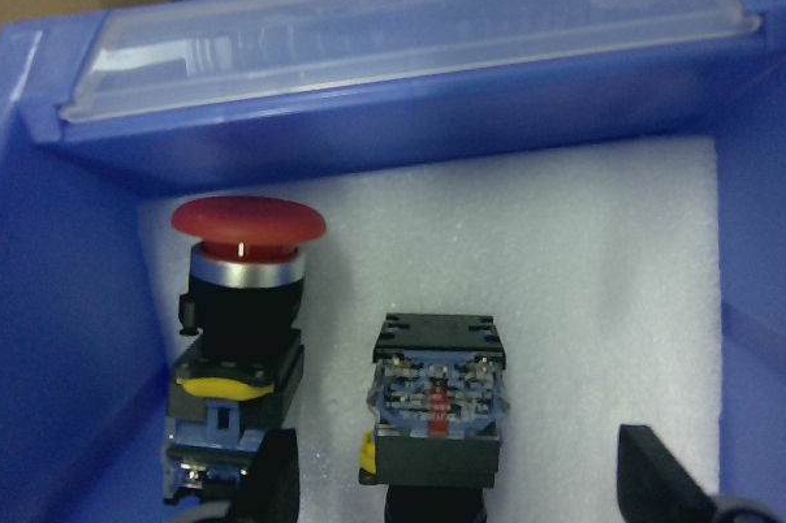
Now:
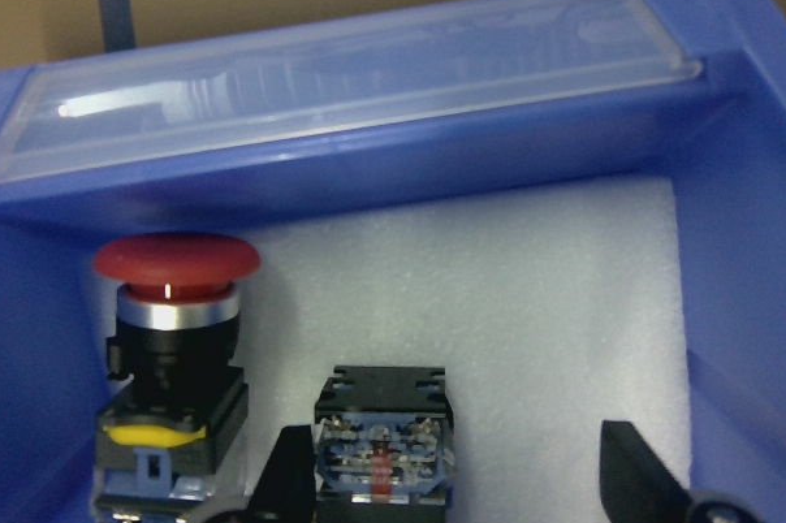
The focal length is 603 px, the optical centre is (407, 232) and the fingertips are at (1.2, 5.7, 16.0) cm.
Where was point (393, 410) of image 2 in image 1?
[452, 349]
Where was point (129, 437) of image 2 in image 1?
[203, 390]
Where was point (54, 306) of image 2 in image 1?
[114, 248]
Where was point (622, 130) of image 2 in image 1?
[677, 85]
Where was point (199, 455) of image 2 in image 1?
[266, 410]
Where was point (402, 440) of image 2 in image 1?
[460, 378]
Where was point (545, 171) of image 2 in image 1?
[595, 126]
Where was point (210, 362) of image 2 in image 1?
[276, 320]
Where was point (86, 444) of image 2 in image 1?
[145, 384]
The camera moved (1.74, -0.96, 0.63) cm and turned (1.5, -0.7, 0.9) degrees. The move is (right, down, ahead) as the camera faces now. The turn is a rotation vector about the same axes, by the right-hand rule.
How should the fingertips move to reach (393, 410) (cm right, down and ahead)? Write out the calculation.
Same point in image 1: (452, 349)
Lens distortion: small
With the camera's turn undone = (452, 349) rotated by (-1.5, 0.7, -0.9) degrees = (462, 365)
Parallax in x = 462 - 393 = 69 px
Pixels from centre = 462 - 407 = 55 px
Depth = (focal length × move right - pixels from centre × move ahead) / parallax = (603 × 1.74 - 55 × 0.63) / 69 = (1049.22 - 34.65) / 69 = 1014.57 / 69 = 14.7 cm
Right of the camera = (x - centre x) × depth / focal length = (393 - 407) × 14.7 / 603 = -0.3 cm
Down from the camera = (y - centre y) × depth / focal length = (410 - 232) × 14.7 / 603 = 4.3 cm
From the fingertips = (right, down, depth) - fingertips = (-0.3, 4.3, 14.7) - (1.2, 5.7, 16.0) = (-1.5, -1.4, -1.3) cm
Would the fingertips close on that exact spot? maybe
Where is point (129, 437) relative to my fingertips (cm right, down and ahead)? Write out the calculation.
Same point in image 1: (203, 390)
Lens distortion: small
With the camera's turn undone = (203, 390) rotated by (-1.5, 0.7, -0.9) degrees = (212, 409)
Parallax in x = 212 - 129 = 83 px
Pixels from centre = 212 - 407 = -195 px
Depth = (focal length × move right - pixels from centre × move ahead) / parallax = (603 × 1.74 - (-195) × 0.63) / 83 = (1049.22 - (-122.85)) / 83 = 1172.07 / 83 = 14.1 cm
Right of the camera = (x - centre x) × depth / focal length = (129 - 407) × 14.1 / 603 = -6.5 cm
Down from the camera = (y - centre y) × depth / focal length = (437 - 232) × 14.1 / 603 = 4.8 cm
From the fingertips = (right, down, depth) - fingertips = (-6.5, 4.8, 14.1) - (1.2, 5.7, 16.0) = (-7.7, -0.9, -1.9) cm
Would the fingertips close on that exact spot? no
